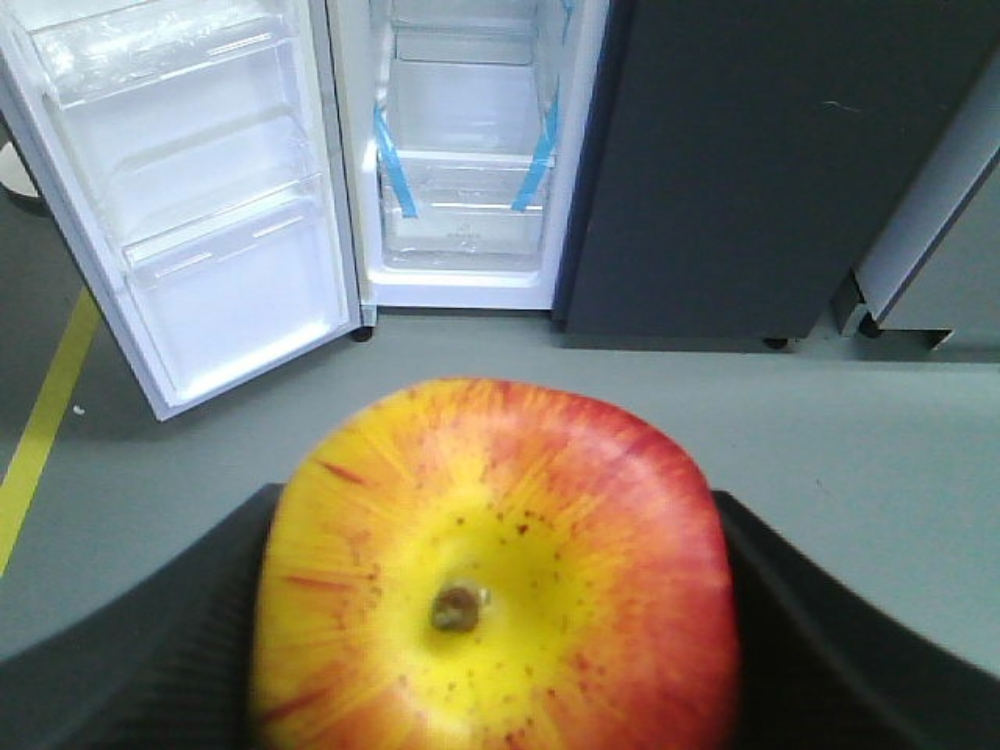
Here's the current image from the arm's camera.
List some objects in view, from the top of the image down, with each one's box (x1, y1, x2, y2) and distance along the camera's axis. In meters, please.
1. white open refrigerator: [0, 0, 609, 419]; 1.032 m
2. dark gray cabinet: [553, 0, 1000, 338]; 1.131 m

